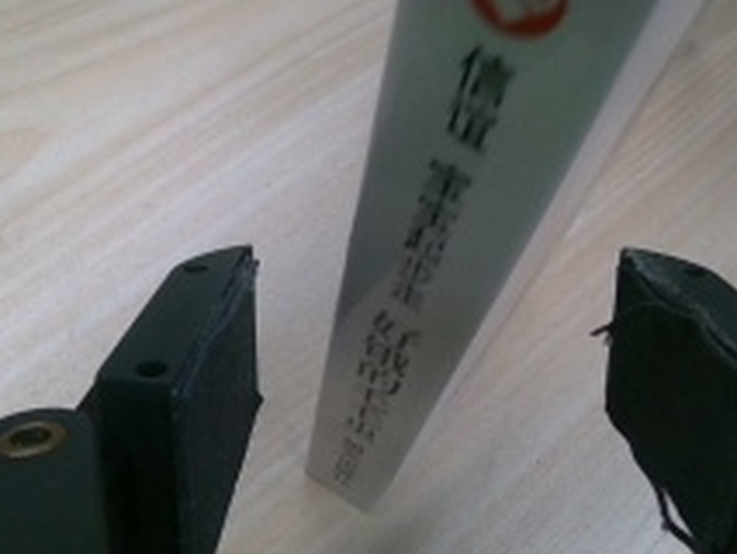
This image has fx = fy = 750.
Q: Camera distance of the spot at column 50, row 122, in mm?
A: roughly 182mm
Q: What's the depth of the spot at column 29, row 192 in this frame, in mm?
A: roughly 171mm
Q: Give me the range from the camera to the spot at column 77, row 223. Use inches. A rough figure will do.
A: roughly 7in
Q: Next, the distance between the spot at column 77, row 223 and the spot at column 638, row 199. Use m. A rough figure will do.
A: roughly 0.14m
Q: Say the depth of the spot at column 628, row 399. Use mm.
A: roughly 97mm
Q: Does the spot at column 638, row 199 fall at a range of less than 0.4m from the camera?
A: yes
